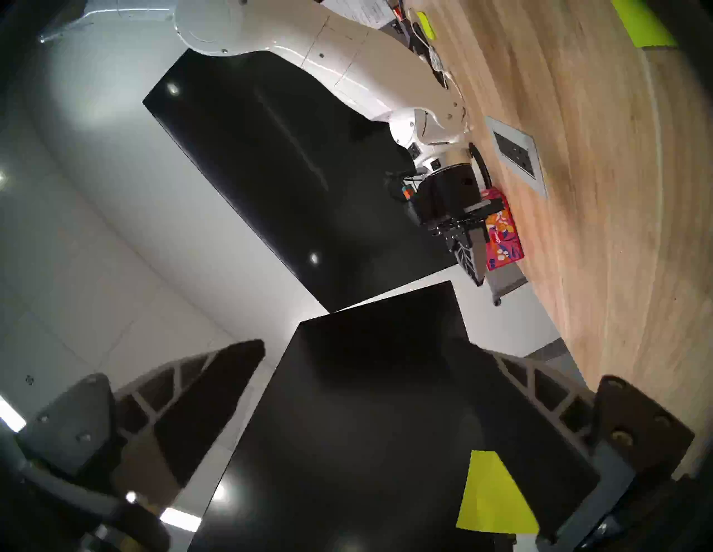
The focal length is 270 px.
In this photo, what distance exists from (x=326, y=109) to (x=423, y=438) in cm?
126.8

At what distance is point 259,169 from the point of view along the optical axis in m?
1.34

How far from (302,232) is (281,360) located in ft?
3.68

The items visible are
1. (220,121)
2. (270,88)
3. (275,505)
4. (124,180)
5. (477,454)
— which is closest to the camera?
(477,454)

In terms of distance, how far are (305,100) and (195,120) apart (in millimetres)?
567

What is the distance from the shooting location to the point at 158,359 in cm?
179.0

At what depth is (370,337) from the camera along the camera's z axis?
0.46 m

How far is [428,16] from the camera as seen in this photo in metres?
0.54

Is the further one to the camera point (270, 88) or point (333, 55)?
point (270, 88)

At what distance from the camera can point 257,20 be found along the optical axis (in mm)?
241

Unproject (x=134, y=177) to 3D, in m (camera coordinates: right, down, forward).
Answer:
(-1.395, -0.613, 1.505)

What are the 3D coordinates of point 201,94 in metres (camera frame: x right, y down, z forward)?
(-0.713, -0.839, 1.115)

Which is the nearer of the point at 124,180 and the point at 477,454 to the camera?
the point at 477,454

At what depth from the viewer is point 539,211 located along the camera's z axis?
0.51 meters

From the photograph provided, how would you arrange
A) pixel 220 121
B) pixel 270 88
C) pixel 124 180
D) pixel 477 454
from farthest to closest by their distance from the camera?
pixel 124 180
pixel 220 121
pixel 270 88
pixel 477 454

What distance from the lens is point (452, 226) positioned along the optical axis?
14.91 inches

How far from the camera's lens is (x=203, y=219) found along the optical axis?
5.428 ft

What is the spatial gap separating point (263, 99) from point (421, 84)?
1101mm

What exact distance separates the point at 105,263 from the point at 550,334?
343.2cm

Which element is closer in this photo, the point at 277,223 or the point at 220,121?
the point at 220,121

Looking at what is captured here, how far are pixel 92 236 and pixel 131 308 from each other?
0.58m

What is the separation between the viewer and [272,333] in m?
2.31

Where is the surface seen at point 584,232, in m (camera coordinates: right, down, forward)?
(0.333, -0.061, 0.349)
